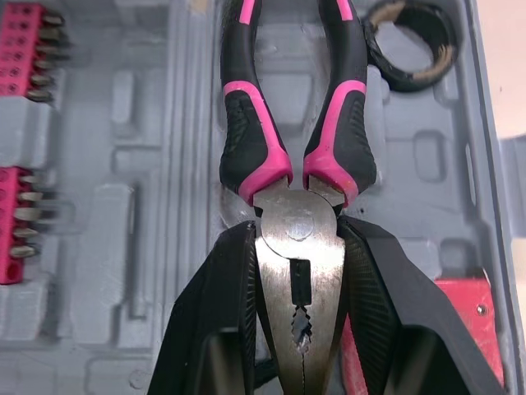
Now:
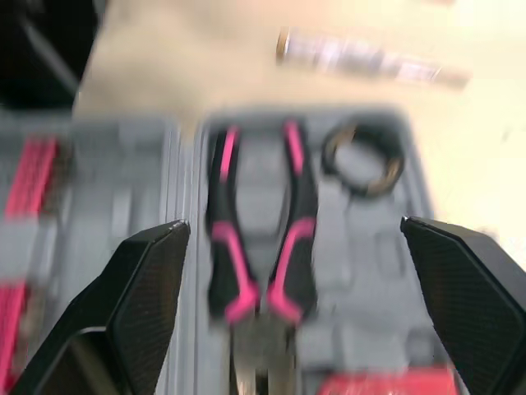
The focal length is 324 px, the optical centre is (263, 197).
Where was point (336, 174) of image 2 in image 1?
[376, 57]
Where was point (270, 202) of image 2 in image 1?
[295, 93]
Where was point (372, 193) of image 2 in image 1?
[417, 84]
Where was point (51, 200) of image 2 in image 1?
[40, 81]
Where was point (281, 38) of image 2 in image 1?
out of view
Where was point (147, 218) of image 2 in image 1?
[152, 106]
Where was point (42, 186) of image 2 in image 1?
[27, 63]
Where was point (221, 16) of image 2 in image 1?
out of view
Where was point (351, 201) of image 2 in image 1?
[390, 93]
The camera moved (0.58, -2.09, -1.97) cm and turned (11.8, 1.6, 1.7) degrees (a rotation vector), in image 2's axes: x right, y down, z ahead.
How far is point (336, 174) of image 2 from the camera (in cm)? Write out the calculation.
Same point in image 1: (376, 57)
Lens distortion: small
Corrected for the turn = (376, 57) rotated by (-11.8, -1.6, -1.7) degrees = (356, 129)
Parallax in y = 129 − 174 = -45 px
Pixels from centre = 129 − 197 = -68 px
Depth = (focal length × move down − pixels from centre × move ahead) ÷ parallax = (324 × (-2.09) − (-68) × (-1.97)) ÷ (-45) = (-677.16 − 133.96) ÷ (-45) = -811.12 ÷ (-45) = 18.0 cm
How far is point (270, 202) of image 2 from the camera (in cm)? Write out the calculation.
Same point in image 1: (295, 93)
Lens distortion: small
Corrected for the turn = (295, 93) rotated by (-11.8, -1.6, -1.7) degrees = (283, 162)
Parallax in y = 162 − 202 = -40 px
Pixels from centre = 162 − 197 = -35 px
Depth = (focal length × move down − pixels from centre × move ahead) ÷ parallax = (324 × (-2.09) − (-35) × (-1.97)) ÷ (-40) = (-677.16 − 68.95) ÷ (-40) = -746.11 ÷ (-40) = 18.7 cm
